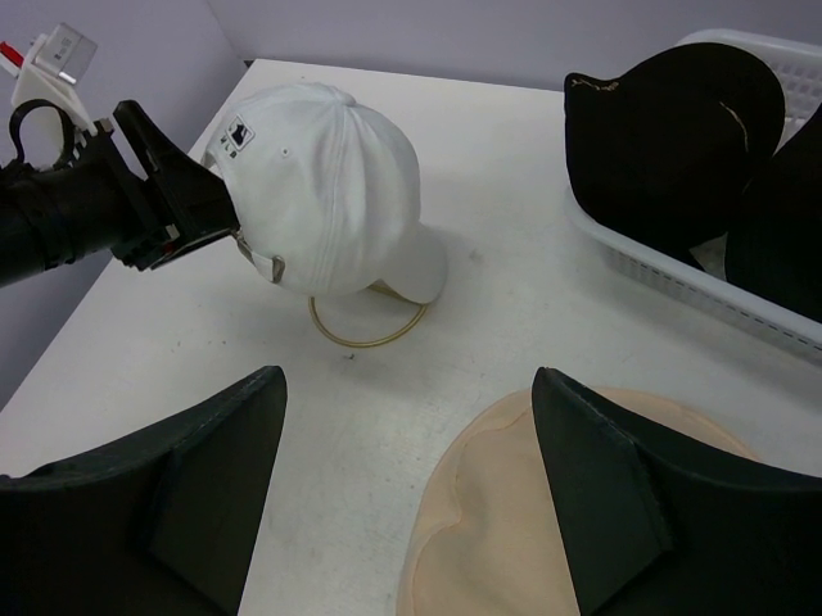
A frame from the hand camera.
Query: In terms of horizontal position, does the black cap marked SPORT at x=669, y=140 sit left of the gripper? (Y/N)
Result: N.
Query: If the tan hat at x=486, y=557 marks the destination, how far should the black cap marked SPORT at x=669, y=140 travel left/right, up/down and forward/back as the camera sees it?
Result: Left 7 inches / down 9 inches / back 7 inches.
